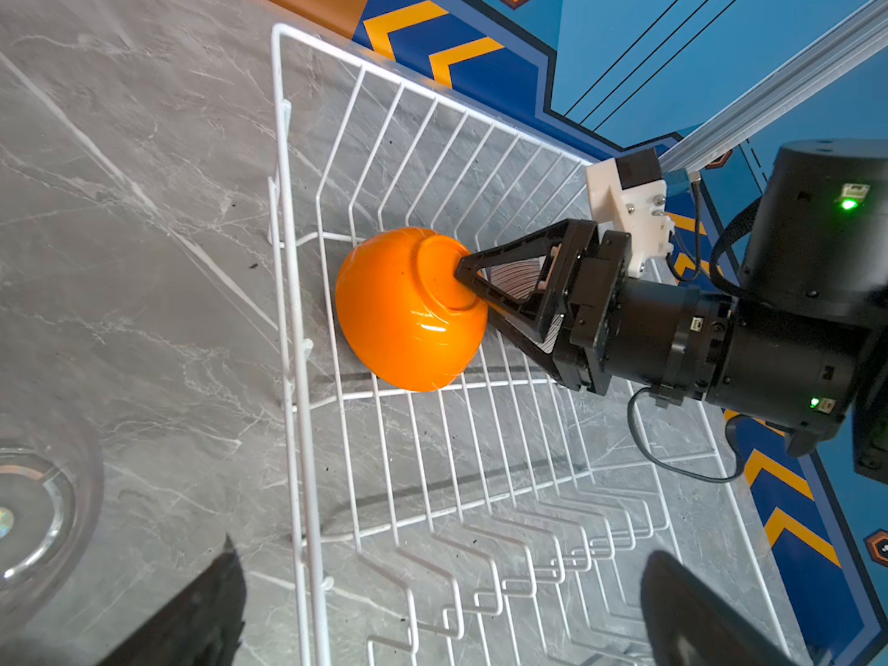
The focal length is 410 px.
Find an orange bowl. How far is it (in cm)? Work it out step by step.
Pixel: (410, 315)
Opposite edges: (343, 332), (471, 291)
Span in the image = sqrt((471 - 343)**2 + (332 - 291)**2) = 134 px
Real span ~ 8.8 cm
Distance = focal length * real span / span in the image = 410 * 8.8 / 134 = 26.9 cm
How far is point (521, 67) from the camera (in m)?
0.523
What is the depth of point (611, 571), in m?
0.382
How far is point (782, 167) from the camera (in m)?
0.171
